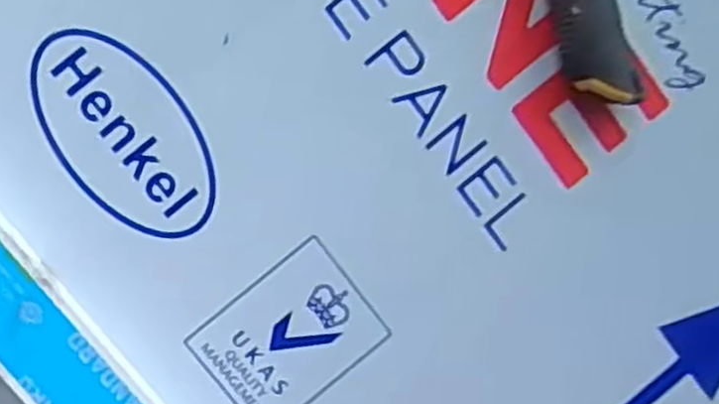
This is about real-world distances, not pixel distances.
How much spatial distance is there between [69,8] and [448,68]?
0.689 ft

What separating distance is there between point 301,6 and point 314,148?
78mm

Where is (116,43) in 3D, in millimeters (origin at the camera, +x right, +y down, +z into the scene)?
(-127, -84, 402)

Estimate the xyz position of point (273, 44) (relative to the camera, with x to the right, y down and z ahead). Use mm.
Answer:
(-47, -86, 430)

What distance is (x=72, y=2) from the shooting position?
39.8cm

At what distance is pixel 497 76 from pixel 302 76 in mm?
111

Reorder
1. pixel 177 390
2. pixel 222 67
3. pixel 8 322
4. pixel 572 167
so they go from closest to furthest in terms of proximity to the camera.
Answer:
pixel 8 322 < pixel 222 67 < pixel 572 167 < pixel 177 390

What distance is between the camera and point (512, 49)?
1.545 feet

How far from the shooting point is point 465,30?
1.512ft

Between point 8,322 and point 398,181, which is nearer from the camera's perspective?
point 8,322

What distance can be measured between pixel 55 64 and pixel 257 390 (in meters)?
0.209

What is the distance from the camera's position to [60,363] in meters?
0.379

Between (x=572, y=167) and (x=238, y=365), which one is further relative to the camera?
(x=572, y=167)

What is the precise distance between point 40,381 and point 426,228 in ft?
0.778

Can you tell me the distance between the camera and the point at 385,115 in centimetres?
45.1

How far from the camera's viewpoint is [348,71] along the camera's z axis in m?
0.441

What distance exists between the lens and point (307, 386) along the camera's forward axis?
0.449 meters

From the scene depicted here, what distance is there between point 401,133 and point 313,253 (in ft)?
0.271

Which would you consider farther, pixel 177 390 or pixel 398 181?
pixel 177 390

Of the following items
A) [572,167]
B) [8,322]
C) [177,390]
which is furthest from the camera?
[177,390]

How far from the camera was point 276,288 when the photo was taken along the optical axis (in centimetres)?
44.0

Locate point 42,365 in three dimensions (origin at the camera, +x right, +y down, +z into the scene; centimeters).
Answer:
(-15.9, 8.3, 37.6)

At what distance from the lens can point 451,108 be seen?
0.462 metres
